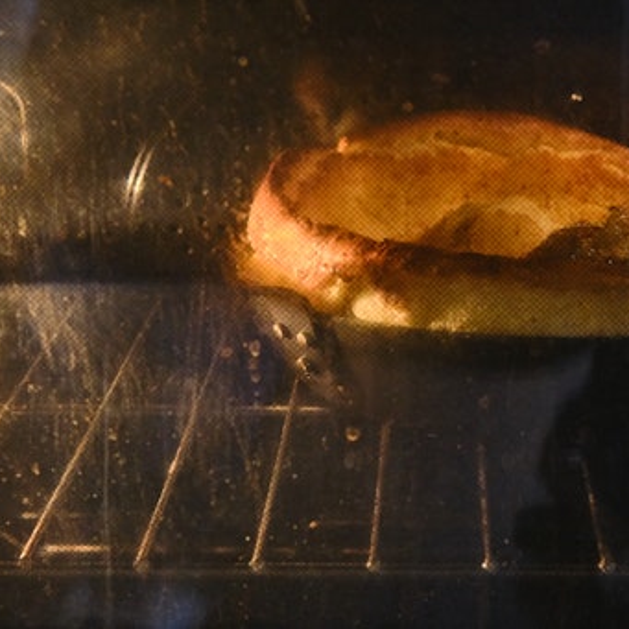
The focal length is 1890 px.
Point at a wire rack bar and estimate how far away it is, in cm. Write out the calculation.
Location: (82, 447)
Endpoints: (21, 563), (157, 303)
Size in the image = sqrt((157 - 21)^2 + (563 - 303)^2) = 293 px
Real size ≈ 11.3 cm
Distance from the camera = focal length * real size / size in the image = 1890 * 11.3 / 293 = 72.9 cm
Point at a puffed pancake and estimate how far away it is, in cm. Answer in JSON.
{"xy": [567, 233], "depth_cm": 73.3}
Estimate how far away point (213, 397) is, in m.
0.723
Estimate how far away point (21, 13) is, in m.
0.683
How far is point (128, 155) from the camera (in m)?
0.702
